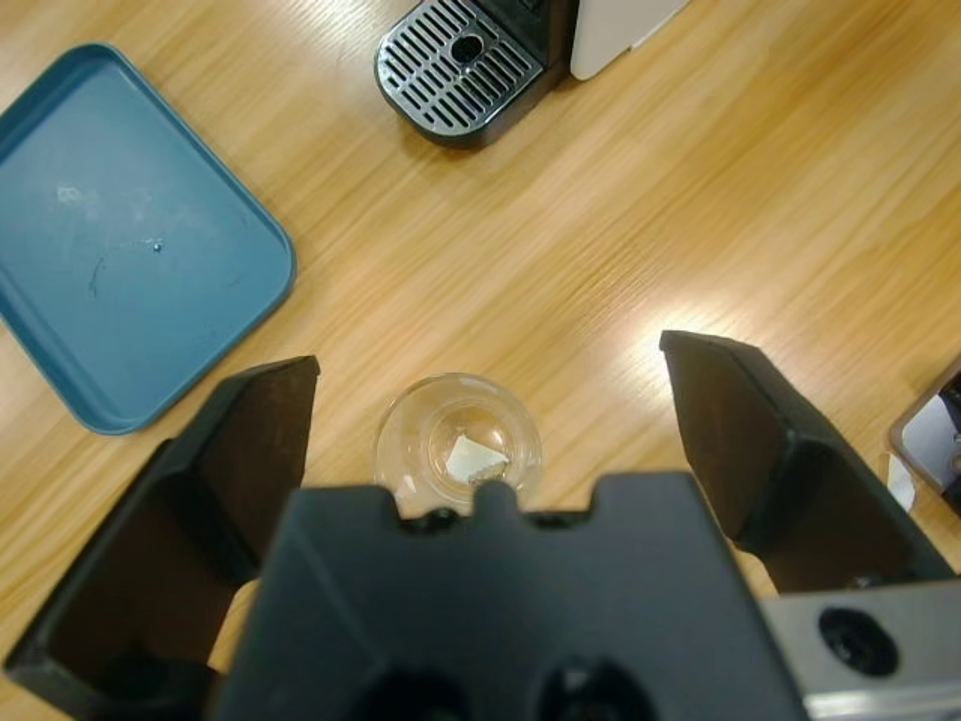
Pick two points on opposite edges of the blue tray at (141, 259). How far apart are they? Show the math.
Actual size: about 17.0 cm
Opposite edges: (10, 327), (205, 148)
Size in the image = sqrt((205 - 10)^2 + (327 - 148)^2) = 265 px
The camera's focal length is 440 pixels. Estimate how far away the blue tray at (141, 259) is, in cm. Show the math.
Depth = focal length * actual size / size in the image = 440 * 17.0 / 265 = 28.2 cm
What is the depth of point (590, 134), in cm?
27.2
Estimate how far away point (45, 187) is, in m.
0.285
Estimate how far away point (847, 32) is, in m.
0.269
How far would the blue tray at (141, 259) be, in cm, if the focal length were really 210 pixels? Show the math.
Depth = focal length * actual size / size in the image = 210 * 17.0 / 265 = 13.5 cm
